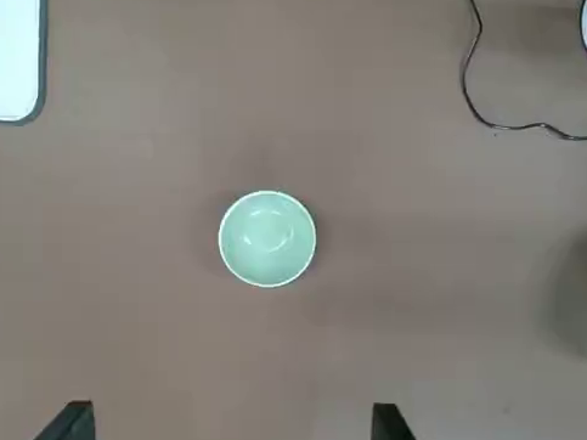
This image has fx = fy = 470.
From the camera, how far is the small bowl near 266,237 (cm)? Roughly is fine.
62 cm.
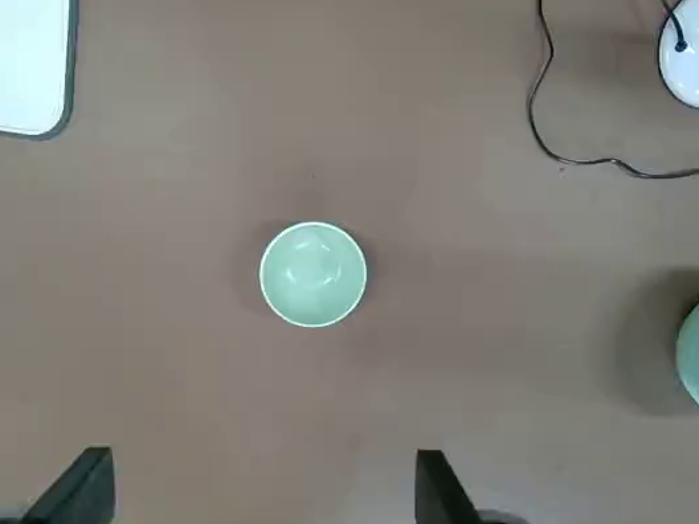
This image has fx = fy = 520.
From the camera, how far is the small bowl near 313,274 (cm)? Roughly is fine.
62 cm.
